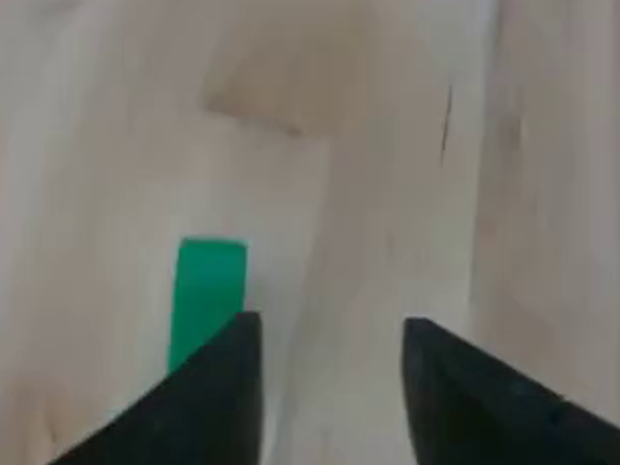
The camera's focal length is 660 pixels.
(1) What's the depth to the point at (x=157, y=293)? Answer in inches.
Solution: 7.0 inches
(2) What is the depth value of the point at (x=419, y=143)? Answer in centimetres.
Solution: 21.3 centimetres
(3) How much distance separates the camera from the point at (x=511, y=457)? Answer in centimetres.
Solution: 6.8 centimetres
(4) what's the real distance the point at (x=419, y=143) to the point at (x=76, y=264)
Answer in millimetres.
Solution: 112 millimetres
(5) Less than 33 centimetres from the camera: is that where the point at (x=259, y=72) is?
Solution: yes
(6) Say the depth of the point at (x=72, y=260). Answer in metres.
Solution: 0.179 metres
